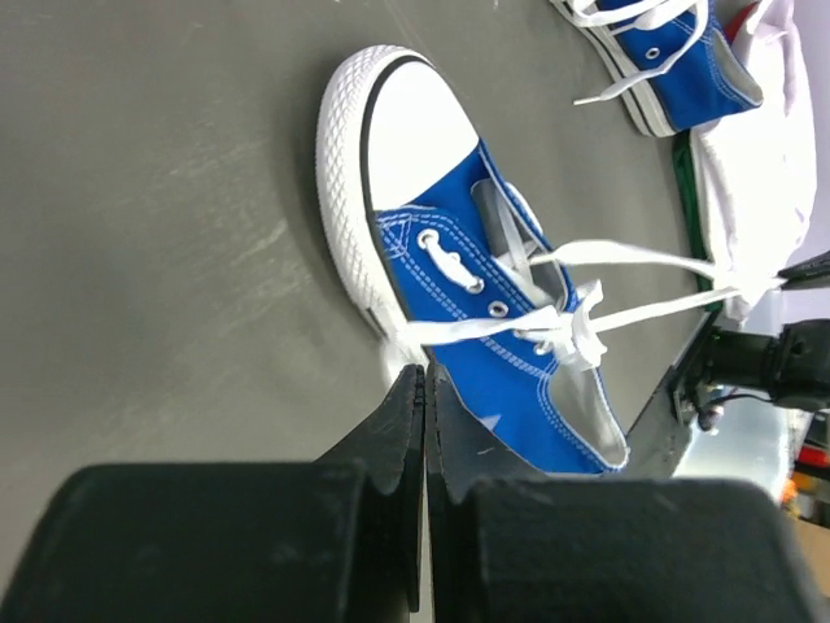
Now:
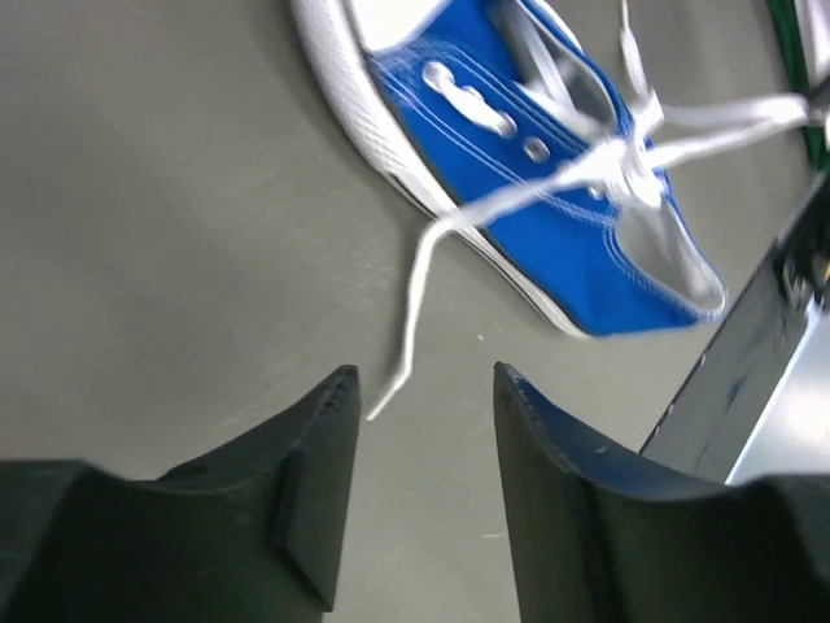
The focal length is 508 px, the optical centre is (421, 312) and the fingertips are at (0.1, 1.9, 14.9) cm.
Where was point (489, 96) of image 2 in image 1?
[467, 261]
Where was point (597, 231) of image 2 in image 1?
[533, 382]
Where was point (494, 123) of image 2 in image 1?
[466, 282]
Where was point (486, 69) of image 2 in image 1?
[468, 239]
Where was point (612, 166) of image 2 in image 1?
[562, 329]
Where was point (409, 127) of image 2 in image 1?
[394, 275]
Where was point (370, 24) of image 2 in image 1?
[380, 190]
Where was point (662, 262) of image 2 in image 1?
[583, 412]
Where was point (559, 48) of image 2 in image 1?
[529, 235]
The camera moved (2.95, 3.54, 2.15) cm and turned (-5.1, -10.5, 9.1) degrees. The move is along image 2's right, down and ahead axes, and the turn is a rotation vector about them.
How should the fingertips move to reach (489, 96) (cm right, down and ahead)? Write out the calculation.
Match in image 1: (467, 261)
Lens distortion: small
With the camera's turn undone = (467, 261) rotated by (5.1, 10.5, -9.1) degrees = (552, 198)
Disparity in y = 198 - 96 = 102 px
Pixels from centre = 198 - 312 = -114 px
Depth = (focal length * move down - pixels from centre * move ahead) / disparity = (508 * 3.54 - (-114) * 2.15) / 102 = (1798.32 - (-245.1)) / 102 = 2043.42 / 102 = 20.0 cm
Right of the camera = (x - centre x) * depth / focal length = (489 - 421) * 20.0 / 508 = 2.7 cm
Down from the camera = (y - centre y) * depth / focal length = (96 - 312) * 20.0 / 508 = -8.5 cm
From the fingertips = (right, down, depth) - fingertips = (2.7, -8.5, 20.0) - (0.1, 1.9, 14.9) = (2.6, -10.4, 5.1) cm
Would the fingertips close on that exact spot? no
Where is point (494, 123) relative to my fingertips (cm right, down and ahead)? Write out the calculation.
Match in image 1: (466, 282)
Lens distortion: small
With the camera's turn undone = (466, 282) rotated by (5.1, 10.5, -9.1) degrees = (554, 220)
Disparity in y = 220 - 123 = 97 px
Pixels from centre = 220 - 312 = -92 px
Depth = (focal length * move down - pixels from centre * move ahead) / disparity = (508 * 3.54 - (-92) * 2.15) / 97 = (1798.32 - (-197.8)) / 97 = 1996.12 / 97 = 20.6 cm
Right of the camera = (x - centre x) * depth / focal length = (494 - 421) * 20.6 / 508 = 3.0 cm
Down from the camera = (y - centre y) * depth / focal length = (123 - 312) * 20.6 / 508 = -7.7 cm
From the fingertips = (right, down, depth) - fingertips = (3.0, -7.7, 20.6) - (0.1, 1.9, 14.9) = (2.9, -9.6, 5.7) cm
Would the fingertips close on that exact spot? no
